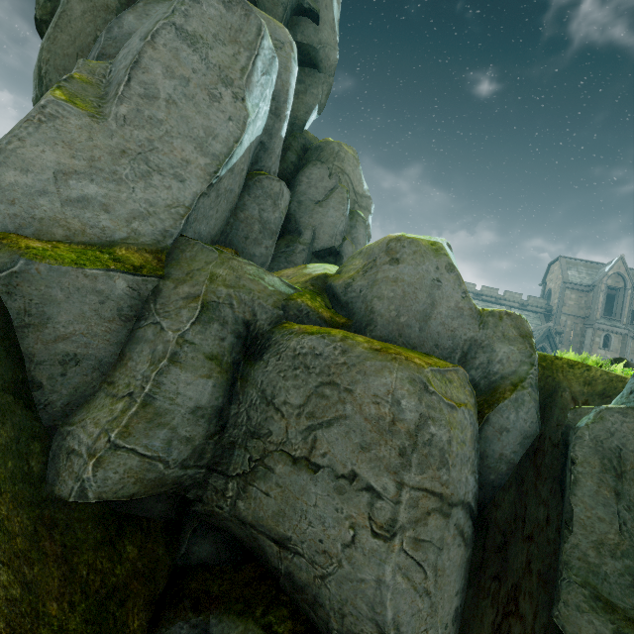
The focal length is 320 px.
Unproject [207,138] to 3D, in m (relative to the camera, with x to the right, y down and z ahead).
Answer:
(-2.63, -4.30, 7.63)

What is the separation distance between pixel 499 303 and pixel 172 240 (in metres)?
46.8

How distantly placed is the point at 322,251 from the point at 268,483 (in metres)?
9.31

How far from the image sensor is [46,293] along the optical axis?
202 inches

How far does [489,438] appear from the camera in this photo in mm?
5844

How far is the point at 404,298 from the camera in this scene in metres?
6.41

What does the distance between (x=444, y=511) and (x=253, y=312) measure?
15.1 ft

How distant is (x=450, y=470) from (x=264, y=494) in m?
3.00

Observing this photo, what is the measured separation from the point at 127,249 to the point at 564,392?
9236mm

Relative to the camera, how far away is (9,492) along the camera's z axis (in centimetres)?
426

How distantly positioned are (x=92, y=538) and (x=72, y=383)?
246 centimetres

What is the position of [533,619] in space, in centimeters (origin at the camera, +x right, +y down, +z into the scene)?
(330, 461, 483)

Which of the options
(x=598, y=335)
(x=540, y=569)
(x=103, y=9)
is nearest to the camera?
(x=540, y=569)

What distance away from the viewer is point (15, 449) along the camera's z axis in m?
4.52

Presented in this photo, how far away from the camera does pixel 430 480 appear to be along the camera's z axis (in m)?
4.58

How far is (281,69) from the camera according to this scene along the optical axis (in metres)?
10.9

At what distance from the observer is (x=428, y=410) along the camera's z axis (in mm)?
4656

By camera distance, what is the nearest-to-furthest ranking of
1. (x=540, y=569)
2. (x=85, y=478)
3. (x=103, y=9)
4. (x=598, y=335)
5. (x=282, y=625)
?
(x=85, y=478) → (x=282, y=625) → (x=540, y=569) → (x=103, y=9) → (x=598, y=335)

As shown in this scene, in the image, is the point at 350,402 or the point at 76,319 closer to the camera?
the point at 350,402

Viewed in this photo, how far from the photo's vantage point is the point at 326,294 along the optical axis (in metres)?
7.85

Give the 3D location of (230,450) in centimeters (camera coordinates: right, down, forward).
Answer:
(-156, 239, 570)

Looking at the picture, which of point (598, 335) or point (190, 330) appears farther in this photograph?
point (598, 335)

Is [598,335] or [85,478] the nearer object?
[85,478]
